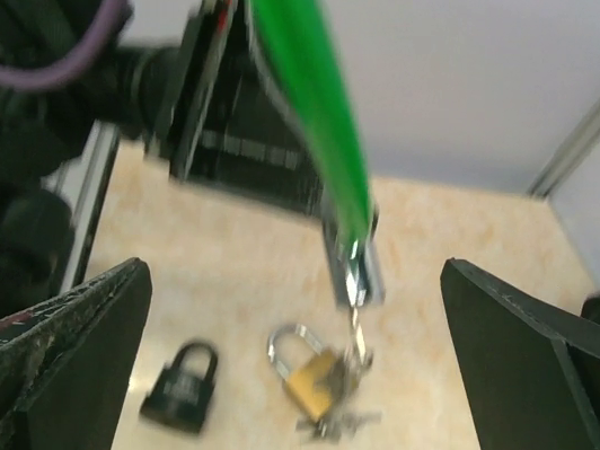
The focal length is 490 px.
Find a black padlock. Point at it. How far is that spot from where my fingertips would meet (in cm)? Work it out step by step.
Where the fingertips would meet: at (300, 269), depth ≈ 14.9 cm
Black padlock: at (175, 406), depth ≈ 42.8 cm
Forward = object depth - fingertip depth = 42.8 - 14.9 = 27.9 cm
Right of the fingertips ≈ -11.8 cm
Down from the fingertips ≈ 16.0 cm
Total distance = √(forward² + right² + down²) = √(27.9² + (-11.8)² + 16.0²) = 34.3 cm
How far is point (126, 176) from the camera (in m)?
0.629
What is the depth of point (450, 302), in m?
0.143
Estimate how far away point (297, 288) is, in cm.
58.2
